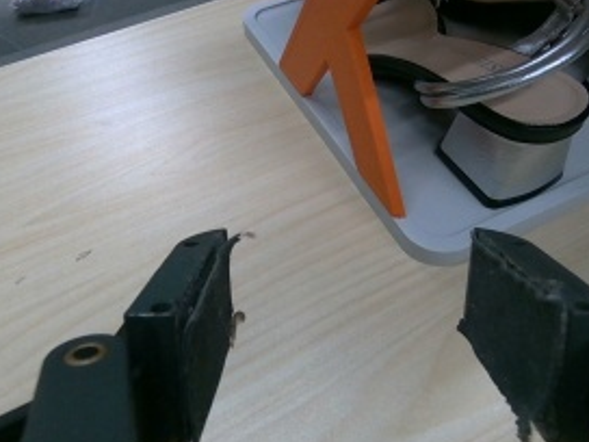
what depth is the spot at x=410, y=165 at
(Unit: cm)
25.9 cm
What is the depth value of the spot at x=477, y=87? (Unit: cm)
18.7 cm
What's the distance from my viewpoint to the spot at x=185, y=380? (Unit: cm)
7.3 cm
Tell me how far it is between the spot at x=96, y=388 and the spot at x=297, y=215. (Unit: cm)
19.8 cm
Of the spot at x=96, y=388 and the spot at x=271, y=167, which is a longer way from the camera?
the spot at x=271, y=167
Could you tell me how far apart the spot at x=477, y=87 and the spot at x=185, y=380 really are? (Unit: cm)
16.5 cm
